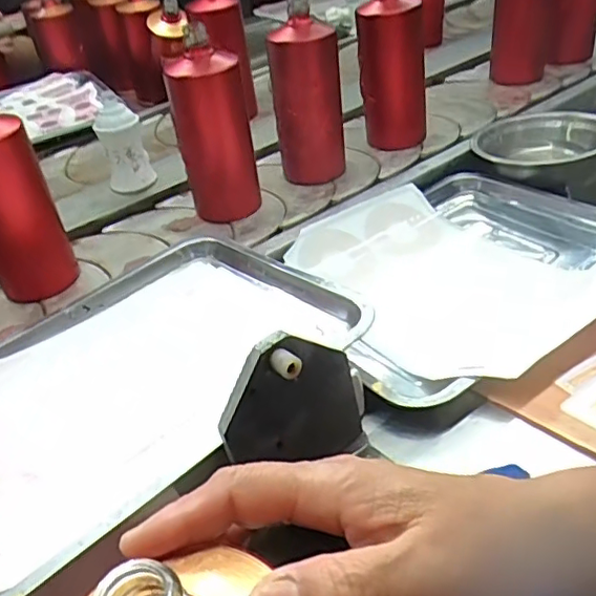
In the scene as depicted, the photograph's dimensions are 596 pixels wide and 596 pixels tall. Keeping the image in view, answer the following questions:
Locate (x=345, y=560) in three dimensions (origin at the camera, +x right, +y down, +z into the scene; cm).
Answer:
(1.4, 8.0, 18.7)

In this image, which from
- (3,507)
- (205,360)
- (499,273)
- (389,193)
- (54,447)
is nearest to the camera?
(3,507)

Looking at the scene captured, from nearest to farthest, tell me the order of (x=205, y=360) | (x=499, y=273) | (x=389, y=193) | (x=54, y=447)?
(x=54, y=447), (x=205, y=360), (x=499, y=273), (x=389, y=193)

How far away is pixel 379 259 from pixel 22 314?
38.8cm

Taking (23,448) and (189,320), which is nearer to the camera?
(23,448)

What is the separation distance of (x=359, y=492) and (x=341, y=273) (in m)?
0.473

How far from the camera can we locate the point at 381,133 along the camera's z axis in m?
0.931

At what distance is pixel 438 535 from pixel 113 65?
1.303 m

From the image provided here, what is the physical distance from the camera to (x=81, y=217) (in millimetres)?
828

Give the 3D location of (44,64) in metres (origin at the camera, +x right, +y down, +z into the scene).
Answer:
(-0.553, -0.510, 1.347)

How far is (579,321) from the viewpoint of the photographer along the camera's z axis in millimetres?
623

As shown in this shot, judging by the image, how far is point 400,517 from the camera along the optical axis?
20.1cm

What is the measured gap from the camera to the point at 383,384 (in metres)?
0.492

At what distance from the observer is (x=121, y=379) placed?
501 mm

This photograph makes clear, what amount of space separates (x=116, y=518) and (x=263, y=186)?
1.787 feet

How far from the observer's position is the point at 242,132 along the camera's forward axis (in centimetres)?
71.1

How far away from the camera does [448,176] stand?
2.519 feet

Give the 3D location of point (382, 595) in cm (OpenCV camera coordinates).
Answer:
(2.5, 8.7, 18.0)

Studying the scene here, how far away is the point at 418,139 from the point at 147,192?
397 mm

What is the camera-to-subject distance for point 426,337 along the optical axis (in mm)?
692

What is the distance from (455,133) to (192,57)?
1.356 feet

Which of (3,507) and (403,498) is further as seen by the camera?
(3,507)

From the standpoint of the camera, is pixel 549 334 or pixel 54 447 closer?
pixel 54 447
